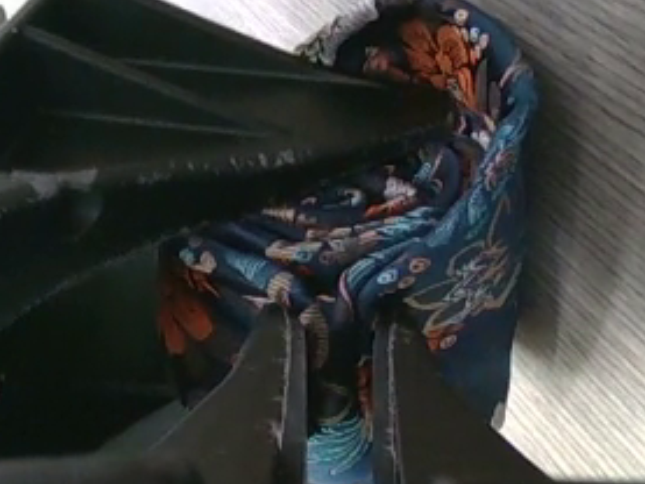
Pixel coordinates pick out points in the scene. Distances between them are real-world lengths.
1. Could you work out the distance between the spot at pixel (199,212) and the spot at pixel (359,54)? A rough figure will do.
2 inches
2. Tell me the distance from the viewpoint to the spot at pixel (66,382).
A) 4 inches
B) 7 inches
B)
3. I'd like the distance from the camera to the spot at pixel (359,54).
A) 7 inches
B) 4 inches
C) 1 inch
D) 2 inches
A)
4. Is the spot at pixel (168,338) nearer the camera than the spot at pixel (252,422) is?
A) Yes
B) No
B)
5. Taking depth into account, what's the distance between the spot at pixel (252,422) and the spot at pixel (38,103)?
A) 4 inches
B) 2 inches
A)
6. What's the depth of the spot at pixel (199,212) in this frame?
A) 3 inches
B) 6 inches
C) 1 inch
B)
